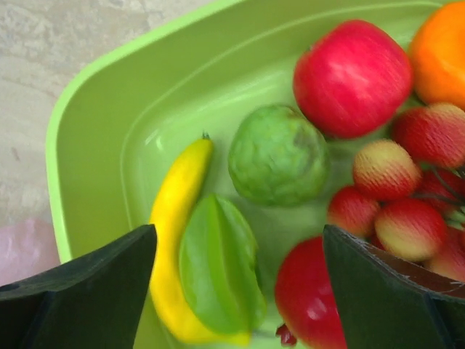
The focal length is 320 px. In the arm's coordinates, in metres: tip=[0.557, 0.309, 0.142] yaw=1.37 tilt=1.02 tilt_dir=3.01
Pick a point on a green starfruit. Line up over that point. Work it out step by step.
Green starfruit: at (220, 265)
Spot straight below the gripper: (252, 238)
Gap right in the picture: about -0.021 m
Gap up in the picture: about -0.019 m
Picture right, in the arm's axes = (cos(yaw), sin(yaw)) = (cos(1.37), sin(1.37)) = (0.199, 0.980)
Picture up, in the arm's axes = (-sin(yaw), cos(yaw)) = (-0.980, 0.199)
Move = gap right * picture right + gap up * picture up = -0.021 * (0.199, 0.980) + (-0.019) * (-0.980, 0.199) = (0.014, -0.024) m
Target = tip + move = (0.557, 0.309) + (0.014, -0.024) = (0.571, 0.285) m
Distance to move = sqrt(0.014^2 + (-0.024)^2) = 0.028 m
Lined up already (within 0.02 m)? 0.028 >= 0.02, so no
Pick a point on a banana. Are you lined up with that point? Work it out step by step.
Banana: at (174, 211)
Spot straight below the gripper: (252, 238)
Gap right in the picture: about -0.058 m
Gap up in the picture: about 0.019 m
Picture right, in the arm's axes = (cos(yaw), sin(yaw)) = (cos(1.37), sin(1.37)) = (0.199, 0.980)
Picture up, in the arm's axes = (-sin(yaw), cos(yaw)) = (-0.980, 0.199)
Move = gap right * picture right + gap up * picture up = -0.058 * (0.199, 0.980) + 0.019 * (-0.980, 0.199) = (-0.030, -0.053) m
Target = tip + move = (0.557, 0.309) + (-0.030, -0.053) = (0.527, 0.256) m
Distance to move = sqrt((-0.030)^2 + (-0.053)^2) = 0.061 m
Lined up (within 0.02 m)? 0.061 >= 0.02, so no
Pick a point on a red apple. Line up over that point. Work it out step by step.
Red apple: at (353, 76)
Spot straight below the gripper: (252, 238)
Gap right in the picture: about 0.066 m
Gap up in the picture: about 0.095 m
Picture right, in the arm's axes = (cos(yaw), sin(yaw)) = (cos(1.37), sin(1.37)) = (0.199, 0.980)
Picture up, in the arm's axes = (-sin(yaw), cos(yaw)) = (-0.980, 0.199)
Move = gap right * picture right + gap up * picture up = 0.066 * (0.199, 0.980) + 0.095 * (-0.980, 0.199) = (-0.080, 0.084) m
Target = tip + move = (0.557, 0.309) + (-0.080, 0.084) = (0.477, 0.393) m
Distance to move = sqrt((-0.080)^2 + 0.084^2) = 0.116 m
Lined up already (within 0.02 m)? 0.116 >= 0.02, so no
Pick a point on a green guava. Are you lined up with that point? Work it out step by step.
Green guava: at (278, 154)
Spot straight below the gripper: (252, 238)
Gap right in the picture: about 0.019 m
Gap up in the picture: about 0.048 m
Picture right, in the arm's axes = (cos(yaw), sin(yaw)) = (cos(1.37), sin(1.37)) = (0.199, 0.980)
Picture up, in the arm's axes = (-sin(yaw), cos(yaw)) = (-0.980, 0.199)
Move = gap right * picture right + gap up * picture up = 0.019 * (0.199, 0.980) + 0.048 * (-0.980, 0.199) = (-0.043, 0.028) m
Target = tip + move = (0.557, 0.309) + (-0.043, 0.028) = (0.514, 0.337) m
Distance to move = sqrt((-0.043)^2 + 0.028^2) = 0.051 m
Lined up (within 0.02 m)? 0.051 >= 0.02, so no
